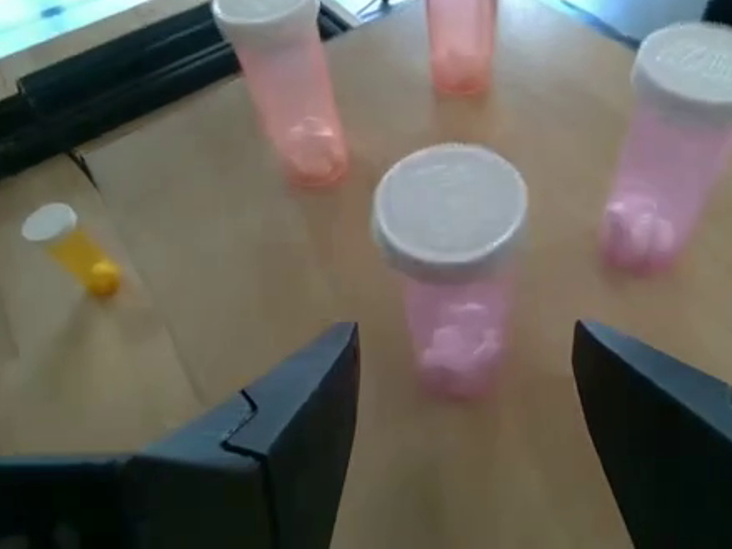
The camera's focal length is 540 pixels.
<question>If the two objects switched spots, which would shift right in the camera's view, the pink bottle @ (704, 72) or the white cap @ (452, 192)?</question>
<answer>The white cap</answer>
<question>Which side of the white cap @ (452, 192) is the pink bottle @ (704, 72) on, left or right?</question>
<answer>Right</answer>
